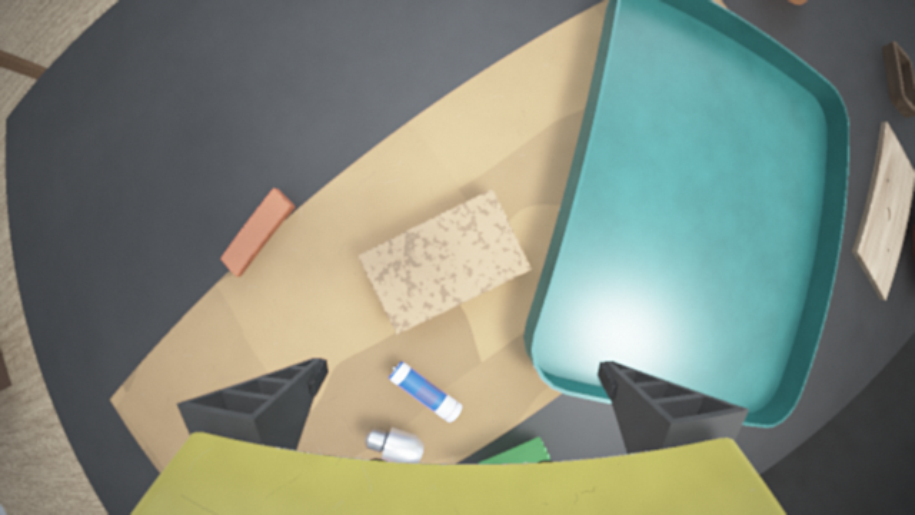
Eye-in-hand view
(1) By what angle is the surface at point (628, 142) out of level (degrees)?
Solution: 0 deg.
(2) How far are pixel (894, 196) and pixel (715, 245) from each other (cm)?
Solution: 30 cm.
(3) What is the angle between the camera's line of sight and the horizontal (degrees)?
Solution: 87 deg.
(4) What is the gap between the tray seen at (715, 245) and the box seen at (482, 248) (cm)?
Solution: 1 cm.
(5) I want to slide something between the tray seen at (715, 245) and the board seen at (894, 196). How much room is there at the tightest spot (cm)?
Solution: 7 cm.
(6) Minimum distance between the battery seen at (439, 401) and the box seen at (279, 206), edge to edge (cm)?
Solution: 12 cm.
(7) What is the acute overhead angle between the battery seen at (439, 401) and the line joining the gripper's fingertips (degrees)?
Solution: 38 deg.
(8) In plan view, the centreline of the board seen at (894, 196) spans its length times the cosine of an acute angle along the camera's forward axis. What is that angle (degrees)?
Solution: 33 deg.
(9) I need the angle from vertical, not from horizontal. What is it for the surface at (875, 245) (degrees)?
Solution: 90 deg.
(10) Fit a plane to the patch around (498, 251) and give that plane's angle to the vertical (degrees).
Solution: 90 deg.
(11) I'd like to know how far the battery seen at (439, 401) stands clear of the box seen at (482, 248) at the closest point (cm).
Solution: 2 cm.
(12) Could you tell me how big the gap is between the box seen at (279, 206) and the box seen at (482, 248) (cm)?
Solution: 6 cm.
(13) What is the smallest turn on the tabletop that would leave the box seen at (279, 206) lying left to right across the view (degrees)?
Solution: 47 deg.
